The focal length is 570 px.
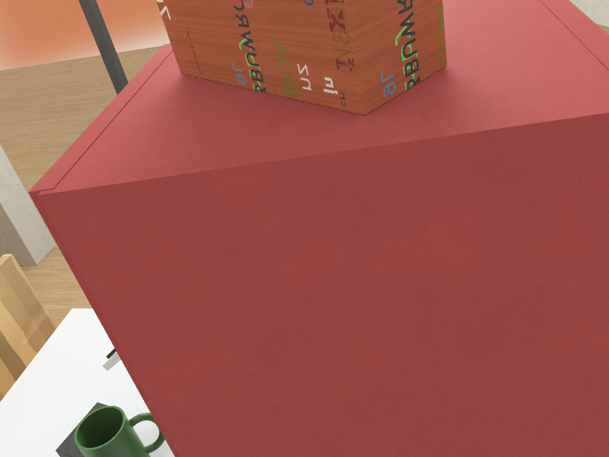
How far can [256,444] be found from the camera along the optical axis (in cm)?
34.3

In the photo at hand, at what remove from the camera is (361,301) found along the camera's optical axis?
0.270m

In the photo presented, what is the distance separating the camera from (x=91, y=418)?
744 mm

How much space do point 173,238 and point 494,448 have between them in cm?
21.6

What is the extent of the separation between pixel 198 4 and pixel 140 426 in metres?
0.700

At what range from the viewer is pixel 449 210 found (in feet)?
0.778

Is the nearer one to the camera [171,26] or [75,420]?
[171,26]

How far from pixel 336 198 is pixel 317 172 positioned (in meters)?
0.014

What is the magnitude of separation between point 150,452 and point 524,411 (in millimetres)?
601

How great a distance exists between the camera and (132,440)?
2.399 feet

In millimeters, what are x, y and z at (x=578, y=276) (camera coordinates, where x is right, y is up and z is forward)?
(120, -21, 251)

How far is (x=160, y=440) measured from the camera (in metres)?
0.769

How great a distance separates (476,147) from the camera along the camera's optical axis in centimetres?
22.0

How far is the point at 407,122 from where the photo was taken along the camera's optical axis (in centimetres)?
23.5

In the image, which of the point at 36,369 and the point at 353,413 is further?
the point at 36,369

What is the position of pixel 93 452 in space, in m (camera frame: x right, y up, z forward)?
(-0.256, -0.271, 0.696)

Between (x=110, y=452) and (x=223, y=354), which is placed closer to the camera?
(x=223, y=354)
